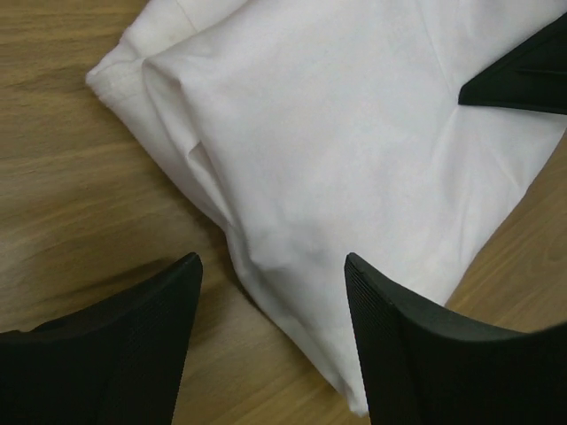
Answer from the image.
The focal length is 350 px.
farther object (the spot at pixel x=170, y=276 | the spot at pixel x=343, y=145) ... spot at pixel x=343, y=145
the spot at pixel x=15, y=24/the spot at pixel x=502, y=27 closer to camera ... spot at pixel x=15, y=24
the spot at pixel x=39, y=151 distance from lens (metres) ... 0.137
